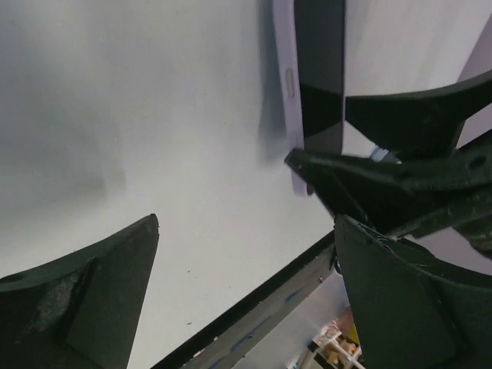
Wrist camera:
What lateral correction lines the TCP up with the phone?

Right by 3.9 centimeters.

Suppose you drive the end effector forward by 6.9 centimeters. Would you still come up short of the phone? Reply YES or NO.

YES.

